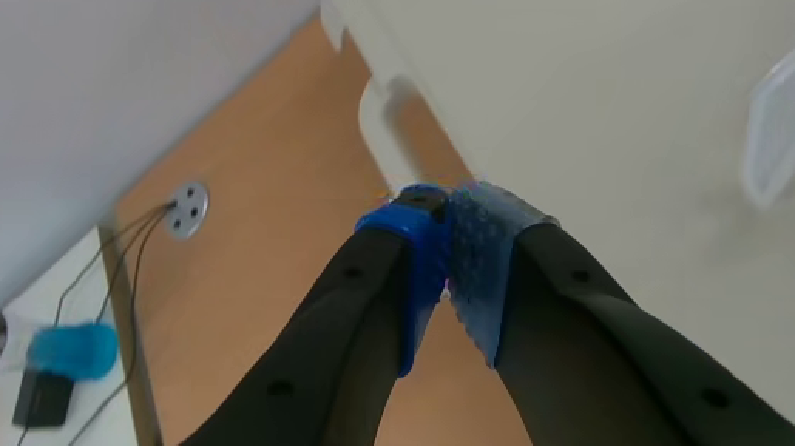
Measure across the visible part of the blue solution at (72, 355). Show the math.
True size ≈ 6.0 cm
Edges: (72, 326), (72, 378)
Size in the image = 378 − 326 = 52 px
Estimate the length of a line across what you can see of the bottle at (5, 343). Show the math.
True size ≈ 5.9 cm
Edges: (4, 370), (7, 315)
Size in the image = √((7 − 4)² + (370 − 315)²) = 55 px
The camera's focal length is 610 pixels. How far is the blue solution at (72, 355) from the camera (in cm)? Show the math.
Depth = focal length × true size / size in the image = 610 × 6.0 / 52 = 70.4 cm
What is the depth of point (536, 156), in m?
0.287
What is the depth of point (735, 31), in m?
0.260
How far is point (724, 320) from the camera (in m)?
0.227
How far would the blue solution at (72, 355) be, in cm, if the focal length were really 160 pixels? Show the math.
Depth = focal length × true size / size in the image = 160 × 6.0 / 52 = 18.5 cm
